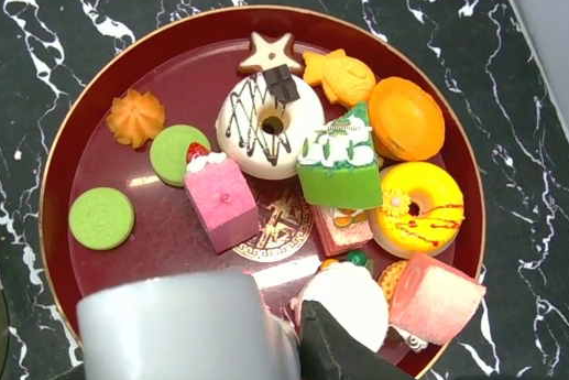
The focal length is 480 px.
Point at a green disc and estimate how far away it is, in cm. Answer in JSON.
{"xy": [101, 217], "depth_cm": 33.0}
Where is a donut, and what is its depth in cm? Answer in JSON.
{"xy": [415, 219], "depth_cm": 31.7}
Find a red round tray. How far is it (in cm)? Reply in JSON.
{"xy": [179, 63], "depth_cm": 36.2}
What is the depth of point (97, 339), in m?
0.080
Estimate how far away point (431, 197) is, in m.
0.324
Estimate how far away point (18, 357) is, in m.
0.323
